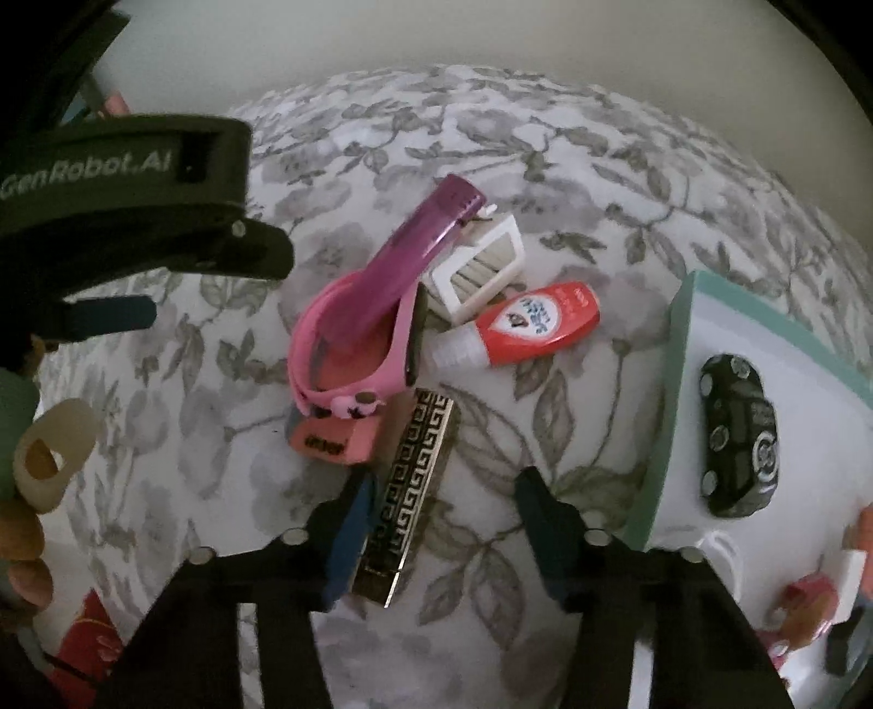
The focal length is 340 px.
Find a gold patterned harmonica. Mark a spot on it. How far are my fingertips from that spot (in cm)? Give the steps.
Where the fingertips would meet: at (445, 476), depth ≈ 12.9 cm
Gold patterned harmonica: at (406, 499), depth ≈ 10.9 cm
Forward = object depth - fingertip depth = 10.9 - 12.9 = -2.0 cm
Right of the fingertips ≈ -1.3 cm
Down from the fingertips ≈ 0.3 cm
Total distance = √(forward² + right² + down²) = √((-2.0)² + (-1.3)² + 0.3²) = 2.4 cm
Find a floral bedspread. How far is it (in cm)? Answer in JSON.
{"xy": [573, 180], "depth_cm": 17.8}
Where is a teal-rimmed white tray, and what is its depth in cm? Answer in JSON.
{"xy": [662, 436], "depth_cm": 10.6}
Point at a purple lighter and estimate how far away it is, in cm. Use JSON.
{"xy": [430, 229], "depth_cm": 10.9}
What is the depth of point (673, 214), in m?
0.161
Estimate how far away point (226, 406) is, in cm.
15.3
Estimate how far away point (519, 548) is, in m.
0.115
